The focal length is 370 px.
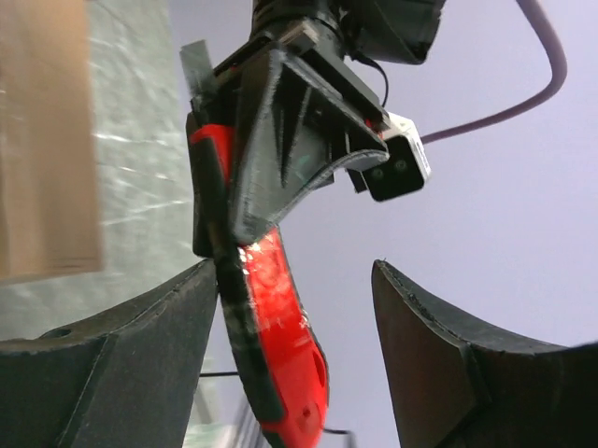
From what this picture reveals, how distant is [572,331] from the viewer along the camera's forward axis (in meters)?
0.563

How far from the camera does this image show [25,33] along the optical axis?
239 millimetres

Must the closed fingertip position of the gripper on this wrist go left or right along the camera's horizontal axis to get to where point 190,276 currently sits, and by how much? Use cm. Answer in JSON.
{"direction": "left", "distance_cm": 3.3}

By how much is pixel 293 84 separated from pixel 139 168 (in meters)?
0.428

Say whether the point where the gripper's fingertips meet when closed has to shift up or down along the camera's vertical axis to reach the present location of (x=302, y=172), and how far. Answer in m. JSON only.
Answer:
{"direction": "up", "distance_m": 0.042}

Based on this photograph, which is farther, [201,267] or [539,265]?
[539,265]

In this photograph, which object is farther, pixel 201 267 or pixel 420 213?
pixel 420 213

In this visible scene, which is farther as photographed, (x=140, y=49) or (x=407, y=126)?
(x=140, y=49)

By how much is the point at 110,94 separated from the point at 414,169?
0.428 metres

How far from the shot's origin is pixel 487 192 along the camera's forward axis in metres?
0.588

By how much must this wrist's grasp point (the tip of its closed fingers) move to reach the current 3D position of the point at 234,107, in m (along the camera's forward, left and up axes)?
(0.020, 0.027, 0.071)

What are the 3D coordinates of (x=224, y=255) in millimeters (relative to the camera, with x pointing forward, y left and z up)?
(141, 31, -13)

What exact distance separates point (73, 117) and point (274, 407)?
0.255 metres

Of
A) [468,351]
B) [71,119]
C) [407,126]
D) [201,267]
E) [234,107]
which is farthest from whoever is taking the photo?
[71,119]

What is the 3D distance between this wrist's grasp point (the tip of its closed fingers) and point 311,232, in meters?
0.498

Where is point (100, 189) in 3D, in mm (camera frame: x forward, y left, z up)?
(444, 250, 40)

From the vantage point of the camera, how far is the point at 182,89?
0.698 metres

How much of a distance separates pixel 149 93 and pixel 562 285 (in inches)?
28.11

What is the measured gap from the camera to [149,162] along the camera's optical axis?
55.2cm

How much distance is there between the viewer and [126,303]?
9.8 cm

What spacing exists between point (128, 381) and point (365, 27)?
0.232 meters

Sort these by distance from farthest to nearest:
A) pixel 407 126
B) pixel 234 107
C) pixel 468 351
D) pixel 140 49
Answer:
1. pixel 140 49
2. pixel 407 126
3. pixel 234 107
4. pixel 468 351

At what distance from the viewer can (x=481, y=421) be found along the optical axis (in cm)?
6.1

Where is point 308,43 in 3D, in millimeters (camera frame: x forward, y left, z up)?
(162, -1, 79)

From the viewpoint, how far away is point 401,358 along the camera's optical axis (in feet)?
0.336

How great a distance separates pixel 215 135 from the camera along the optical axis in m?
0.152

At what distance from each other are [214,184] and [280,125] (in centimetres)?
4.4
